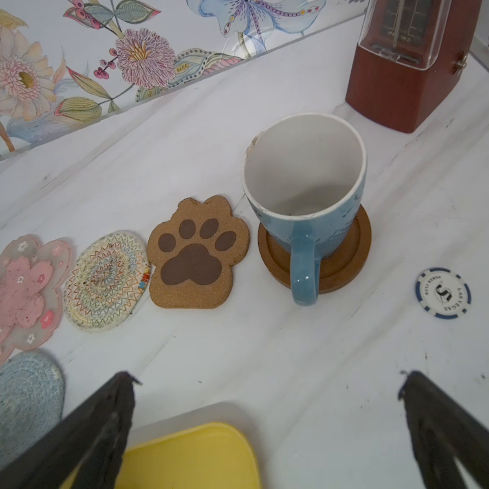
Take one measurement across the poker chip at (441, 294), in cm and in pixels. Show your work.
Physical size ≈ 4.0 cm
Edges: (432, 315), (453, 272)
Apparent size = √((453 - 432)² + (315 - 272)²) = 48 px
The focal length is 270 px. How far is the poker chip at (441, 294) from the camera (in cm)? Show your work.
Distance = focal length · physical size / apparent size = 270 · 4.0 / 48 = 22.5 cm
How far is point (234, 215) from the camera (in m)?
0.309
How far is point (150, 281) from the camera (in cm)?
29.5
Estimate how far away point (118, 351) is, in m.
0.272
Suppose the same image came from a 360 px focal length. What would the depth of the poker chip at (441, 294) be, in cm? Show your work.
Distance = focal length · physical size / apparent size = 360 · 4.0 / 48 = 30.0 cm
